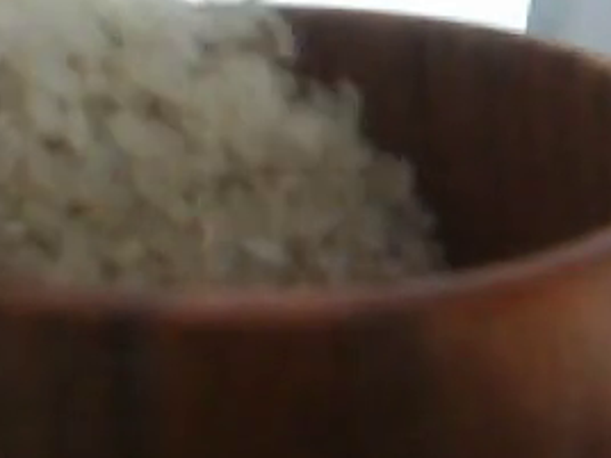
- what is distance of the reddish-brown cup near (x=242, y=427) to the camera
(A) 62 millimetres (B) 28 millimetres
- A
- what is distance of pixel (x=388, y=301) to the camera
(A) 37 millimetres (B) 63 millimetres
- B
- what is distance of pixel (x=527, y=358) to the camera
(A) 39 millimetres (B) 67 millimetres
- B
